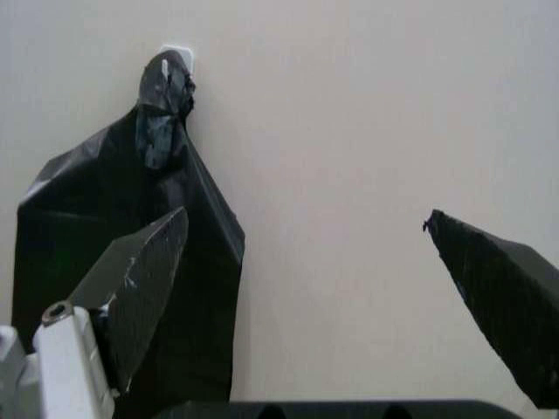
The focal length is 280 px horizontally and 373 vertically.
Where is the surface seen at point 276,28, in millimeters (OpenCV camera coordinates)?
(0, -194, 401)

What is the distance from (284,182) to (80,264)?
28.8 cm

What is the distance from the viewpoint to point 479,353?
41.3 cm

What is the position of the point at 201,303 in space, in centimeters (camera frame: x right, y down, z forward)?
(-9.7, 8.9, 36.4)

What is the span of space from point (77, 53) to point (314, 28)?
1.142ft

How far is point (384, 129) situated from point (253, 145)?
0.187 metres

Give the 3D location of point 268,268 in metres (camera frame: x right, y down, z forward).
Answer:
(-0.012, 0.063, 0.421)

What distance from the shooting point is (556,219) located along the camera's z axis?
1.296 feet

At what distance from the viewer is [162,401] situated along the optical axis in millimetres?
385

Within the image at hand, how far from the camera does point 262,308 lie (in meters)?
0.426

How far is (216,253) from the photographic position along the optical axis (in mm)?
359

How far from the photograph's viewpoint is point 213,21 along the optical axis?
1.327 ft

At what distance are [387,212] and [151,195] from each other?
32.8 centimetres

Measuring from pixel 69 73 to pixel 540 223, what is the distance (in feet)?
2.299

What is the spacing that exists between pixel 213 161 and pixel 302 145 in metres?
0.131

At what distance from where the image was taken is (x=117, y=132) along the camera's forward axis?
371 millimetres

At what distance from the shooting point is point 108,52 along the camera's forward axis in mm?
413

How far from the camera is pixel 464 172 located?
1.308 ft
